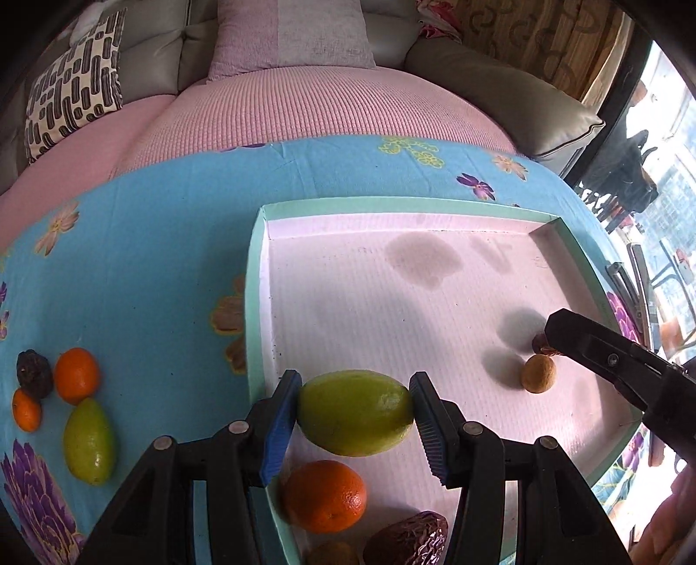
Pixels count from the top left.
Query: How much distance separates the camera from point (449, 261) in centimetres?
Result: 19.0 centimetres.
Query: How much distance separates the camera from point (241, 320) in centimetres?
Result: 15.0 centimetres.
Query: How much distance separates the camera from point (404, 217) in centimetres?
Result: 18.8 centimetres.
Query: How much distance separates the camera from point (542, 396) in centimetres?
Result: 14.8 centimetres.
